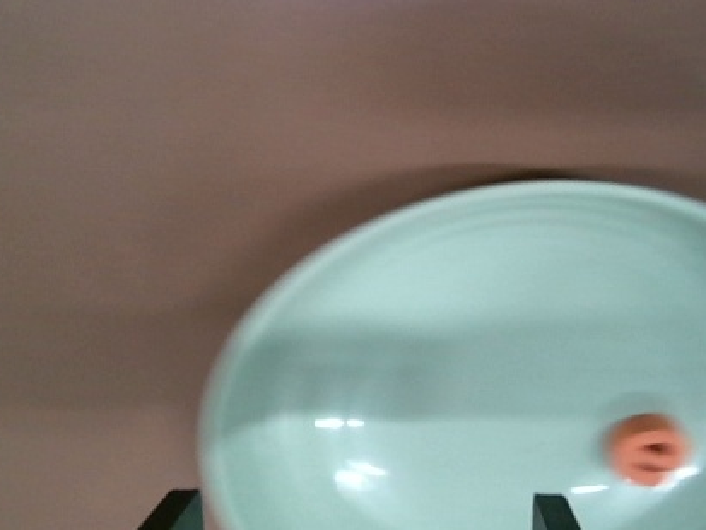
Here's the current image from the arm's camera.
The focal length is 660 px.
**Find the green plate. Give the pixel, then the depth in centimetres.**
column 429, row 378, 21 centimeters

